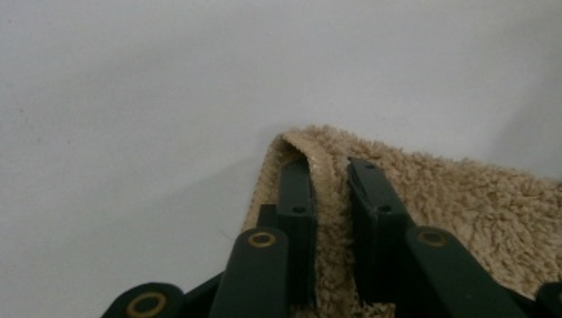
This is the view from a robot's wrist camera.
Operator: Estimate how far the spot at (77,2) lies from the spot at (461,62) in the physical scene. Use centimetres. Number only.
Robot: 17.2
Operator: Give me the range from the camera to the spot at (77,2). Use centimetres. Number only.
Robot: 14.3
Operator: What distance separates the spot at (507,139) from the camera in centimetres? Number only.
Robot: 14.0
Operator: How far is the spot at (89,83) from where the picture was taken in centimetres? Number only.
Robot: 12.9
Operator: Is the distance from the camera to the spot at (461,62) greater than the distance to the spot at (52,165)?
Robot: yes
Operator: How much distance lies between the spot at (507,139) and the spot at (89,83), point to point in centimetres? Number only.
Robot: 17.2
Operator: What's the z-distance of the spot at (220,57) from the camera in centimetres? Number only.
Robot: 14.0
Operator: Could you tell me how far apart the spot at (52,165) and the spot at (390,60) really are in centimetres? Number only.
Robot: 14.0
